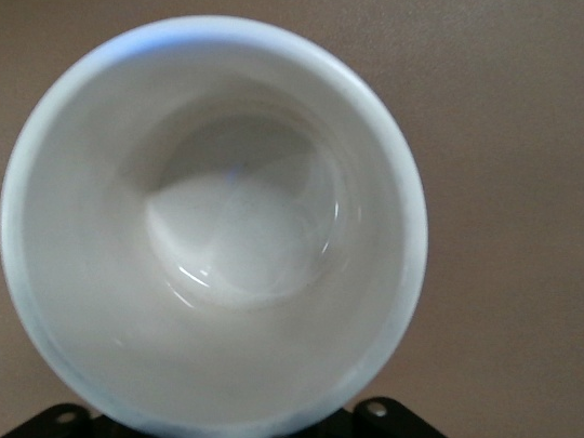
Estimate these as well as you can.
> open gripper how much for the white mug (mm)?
98 millimeters
